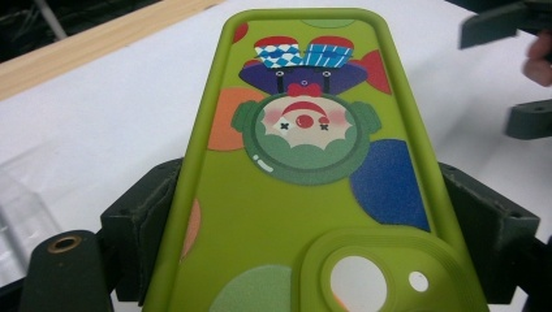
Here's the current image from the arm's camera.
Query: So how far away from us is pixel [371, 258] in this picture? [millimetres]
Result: Looks like 61 millimetres.
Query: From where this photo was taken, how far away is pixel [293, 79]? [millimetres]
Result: Close to 96 millimetres.
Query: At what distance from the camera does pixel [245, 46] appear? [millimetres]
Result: 108 millimetres from the camera.
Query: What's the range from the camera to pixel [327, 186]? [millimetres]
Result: I'd estimate 74 millimetres.
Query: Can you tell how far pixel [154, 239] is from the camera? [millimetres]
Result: Depth: 66 millimetres.
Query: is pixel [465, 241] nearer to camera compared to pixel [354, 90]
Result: yep
